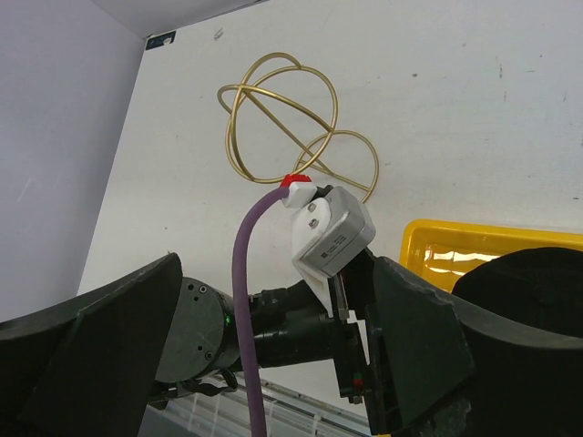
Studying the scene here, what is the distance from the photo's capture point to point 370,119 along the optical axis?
1.792 feet

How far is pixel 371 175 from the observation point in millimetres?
525

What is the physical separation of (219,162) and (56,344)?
0.642 metres

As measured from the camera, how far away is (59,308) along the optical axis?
89 millimetres

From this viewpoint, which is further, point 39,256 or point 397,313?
point 39,256

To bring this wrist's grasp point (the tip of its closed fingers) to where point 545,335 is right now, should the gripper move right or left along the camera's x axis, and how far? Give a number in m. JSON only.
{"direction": "right", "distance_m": 0.057}

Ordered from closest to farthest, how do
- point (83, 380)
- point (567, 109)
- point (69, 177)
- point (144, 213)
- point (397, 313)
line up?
point (83, 380) < point (397, 313) < point (567, 109) < point (144, 213) < point (69, 177)

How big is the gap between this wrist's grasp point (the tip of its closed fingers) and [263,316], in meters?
0.117

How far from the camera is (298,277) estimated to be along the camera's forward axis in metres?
0.547

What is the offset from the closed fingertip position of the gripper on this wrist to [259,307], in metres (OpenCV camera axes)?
(-0.017, 0.044, 0.110)

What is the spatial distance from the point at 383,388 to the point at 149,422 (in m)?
0.575

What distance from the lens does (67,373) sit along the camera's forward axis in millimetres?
75

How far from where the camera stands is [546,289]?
0.947ft

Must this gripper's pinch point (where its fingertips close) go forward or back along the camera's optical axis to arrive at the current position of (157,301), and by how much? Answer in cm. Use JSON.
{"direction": "back", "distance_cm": 2.6}

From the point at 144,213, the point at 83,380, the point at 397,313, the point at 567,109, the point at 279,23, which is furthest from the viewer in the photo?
the point at 144,213

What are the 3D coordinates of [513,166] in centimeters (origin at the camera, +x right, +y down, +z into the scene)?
(27.1, -7.1, 43.2)

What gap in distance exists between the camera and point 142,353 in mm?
112

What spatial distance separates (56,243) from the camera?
2.743ft

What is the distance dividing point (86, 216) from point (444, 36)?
866mm

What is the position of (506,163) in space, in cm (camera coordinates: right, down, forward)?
(26.5, -7.5, 43.7)

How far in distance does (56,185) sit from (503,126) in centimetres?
89.8

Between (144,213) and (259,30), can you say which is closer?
(259,30)

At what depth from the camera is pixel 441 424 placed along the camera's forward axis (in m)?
0.084

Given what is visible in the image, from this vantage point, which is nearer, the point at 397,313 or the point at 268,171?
the point at 397,313

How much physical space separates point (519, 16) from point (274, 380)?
0.607 meters

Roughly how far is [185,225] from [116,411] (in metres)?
0.626

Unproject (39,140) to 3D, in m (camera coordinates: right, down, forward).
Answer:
(-0.560, -0.185, 0.783)
